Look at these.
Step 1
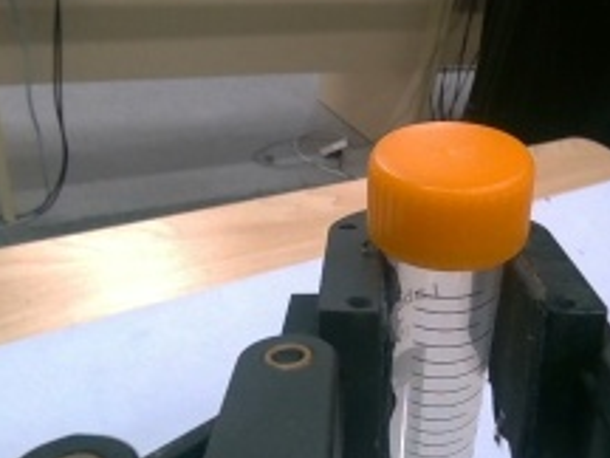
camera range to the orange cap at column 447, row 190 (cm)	8
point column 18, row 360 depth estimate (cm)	28
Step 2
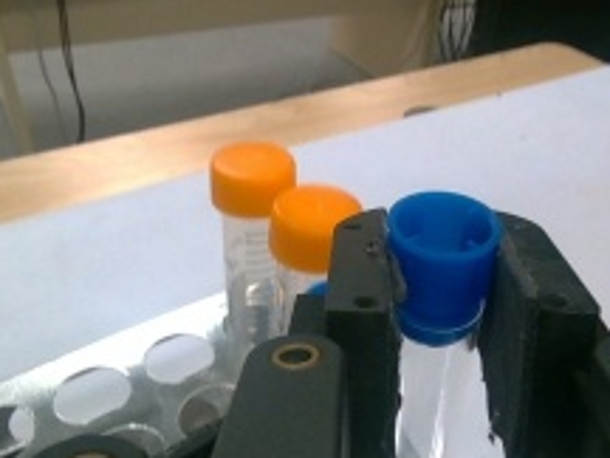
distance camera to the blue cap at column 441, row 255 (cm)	9
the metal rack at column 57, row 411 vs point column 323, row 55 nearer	metal rack at column 57, row 411
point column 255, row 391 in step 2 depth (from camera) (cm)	7
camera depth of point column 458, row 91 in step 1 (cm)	177
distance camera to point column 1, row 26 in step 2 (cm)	139
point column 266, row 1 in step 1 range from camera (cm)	152
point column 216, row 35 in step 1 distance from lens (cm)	152
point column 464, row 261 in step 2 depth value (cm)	9
